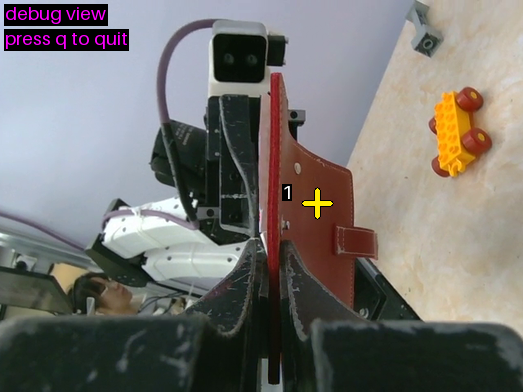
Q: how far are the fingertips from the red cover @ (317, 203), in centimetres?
5 cm.
